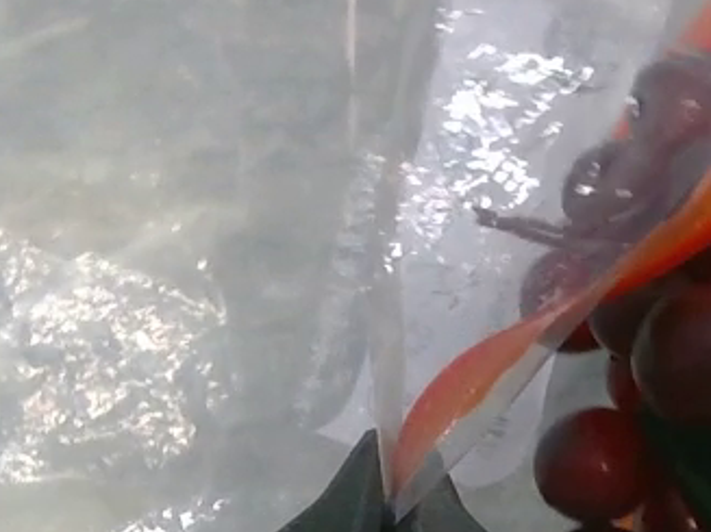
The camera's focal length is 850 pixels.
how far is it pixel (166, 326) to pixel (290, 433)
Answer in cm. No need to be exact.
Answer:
5
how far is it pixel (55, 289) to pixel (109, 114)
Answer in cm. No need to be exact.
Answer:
6
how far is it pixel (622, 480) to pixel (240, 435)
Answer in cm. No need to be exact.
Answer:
18
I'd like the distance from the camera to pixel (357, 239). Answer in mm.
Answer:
296
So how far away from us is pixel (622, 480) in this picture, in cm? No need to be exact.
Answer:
13
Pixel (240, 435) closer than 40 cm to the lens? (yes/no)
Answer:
yes
